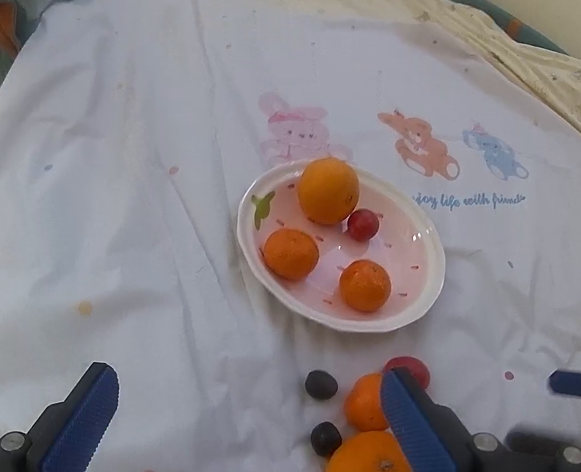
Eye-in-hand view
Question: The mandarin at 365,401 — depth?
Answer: approximately 0.216 m

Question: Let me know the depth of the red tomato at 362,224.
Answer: approximately 0.333 m

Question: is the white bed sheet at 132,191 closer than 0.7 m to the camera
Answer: yes

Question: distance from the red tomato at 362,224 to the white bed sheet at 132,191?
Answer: approximately 0.216 m

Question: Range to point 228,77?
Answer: approximately 0.457 m

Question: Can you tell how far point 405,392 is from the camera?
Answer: approximately 0.093 m

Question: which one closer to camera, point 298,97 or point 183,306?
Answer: point 183,306

